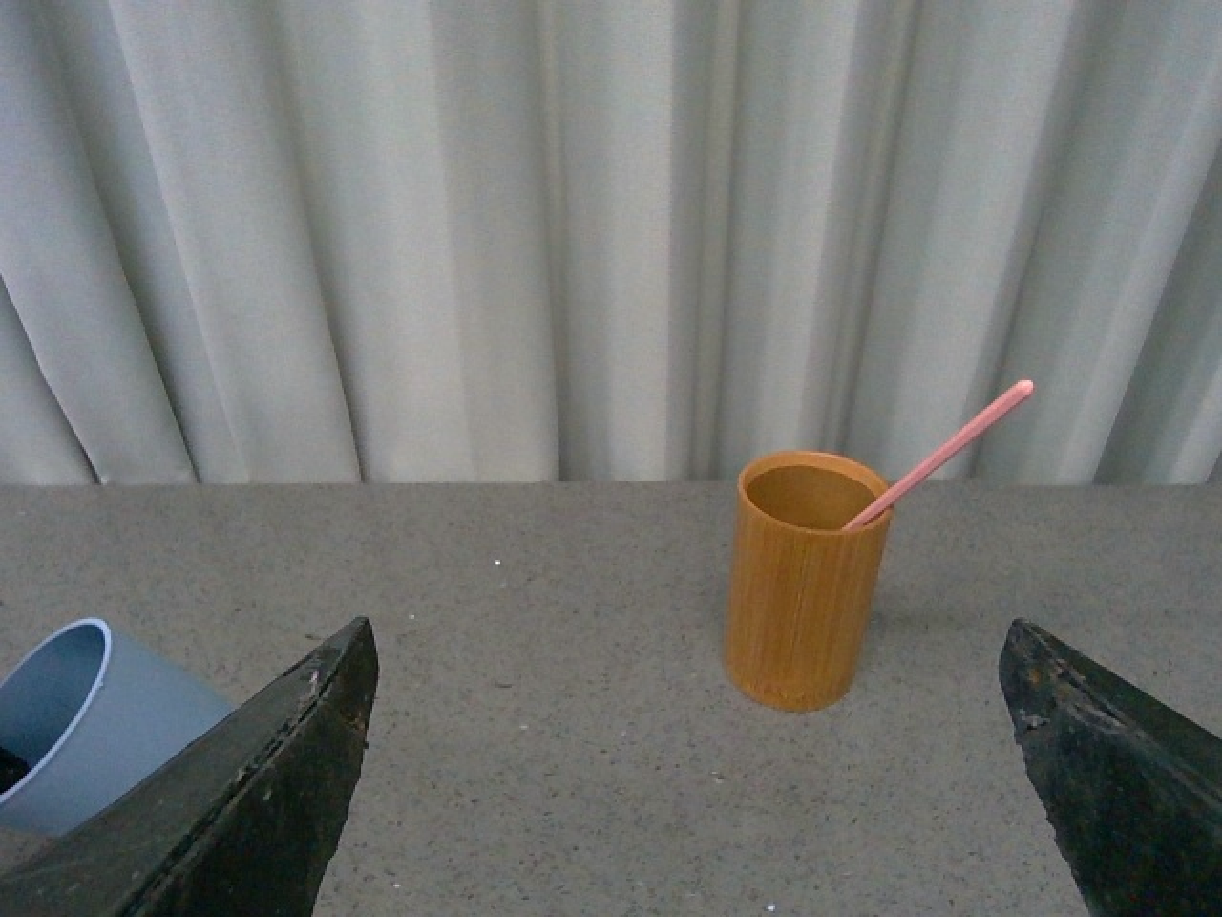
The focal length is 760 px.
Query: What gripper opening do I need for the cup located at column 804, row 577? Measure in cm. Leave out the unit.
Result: 7.4
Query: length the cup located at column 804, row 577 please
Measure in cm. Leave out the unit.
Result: 14.6
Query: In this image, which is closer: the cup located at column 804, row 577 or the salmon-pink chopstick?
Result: salmon-pink chopstick
